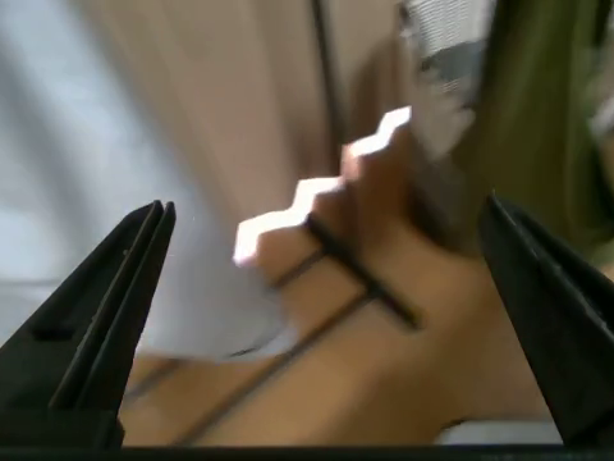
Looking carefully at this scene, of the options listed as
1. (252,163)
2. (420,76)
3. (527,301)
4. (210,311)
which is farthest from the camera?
(252,163)

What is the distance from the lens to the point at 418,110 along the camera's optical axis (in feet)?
2.587

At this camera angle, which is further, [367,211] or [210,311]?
[367,211]

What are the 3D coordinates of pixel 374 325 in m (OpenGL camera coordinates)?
(0.149, -0.215, -0.957)

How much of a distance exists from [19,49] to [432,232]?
0.889m

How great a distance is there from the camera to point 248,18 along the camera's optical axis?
762 mm

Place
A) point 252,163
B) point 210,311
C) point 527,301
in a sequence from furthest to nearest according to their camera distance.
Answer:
point 252,163, point 210,311, point 527,301

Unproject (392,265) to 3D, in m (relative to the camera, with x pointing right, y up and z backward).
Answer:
(0.209, -0.088, -1.061)

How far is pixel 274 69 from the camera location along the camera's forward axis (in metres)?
0.866

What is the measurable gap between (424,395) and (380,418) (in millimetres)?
100

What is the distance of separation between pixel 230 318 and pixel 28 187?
0.956ft

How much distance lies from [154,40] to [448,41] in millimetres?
647

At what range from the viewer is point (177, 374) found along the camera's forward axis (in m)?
0.955

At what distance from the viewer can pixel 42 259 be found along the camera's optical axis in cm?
44.5

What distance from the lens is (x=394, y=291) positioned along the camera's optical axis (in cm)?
100.9

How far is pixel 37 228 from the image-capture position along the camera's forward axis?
416mm

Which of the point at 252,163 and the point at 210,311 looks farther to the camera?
the point at 252,163

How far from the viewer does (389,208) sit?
1153mm

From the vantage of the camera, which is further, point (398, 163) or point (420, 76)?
point (398, 163)

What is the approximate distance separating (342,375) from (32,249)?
657mm

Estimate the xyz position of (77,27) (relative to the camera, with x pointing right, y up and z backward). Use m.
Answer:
(-0.140, 0.124, -0.250)

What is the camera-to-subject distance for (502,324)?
917 millimetres

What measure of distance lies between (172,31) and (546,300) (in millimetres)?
721
